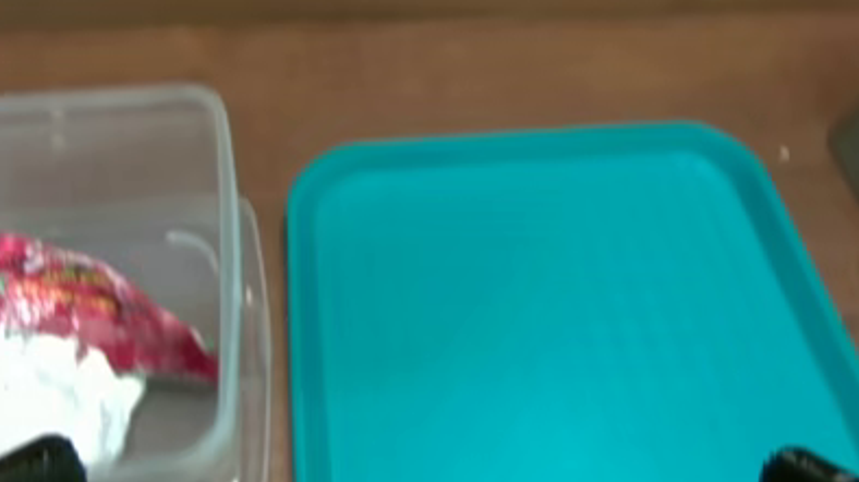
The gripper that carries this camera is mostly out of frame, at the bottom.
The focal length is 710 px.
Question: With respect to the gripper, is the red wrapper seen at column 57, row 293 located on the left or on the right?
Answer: left

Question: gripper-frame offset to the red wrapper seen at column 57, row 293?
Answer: left by 19.2 cm; down by 12.2 cm; forward by 24.6 cm

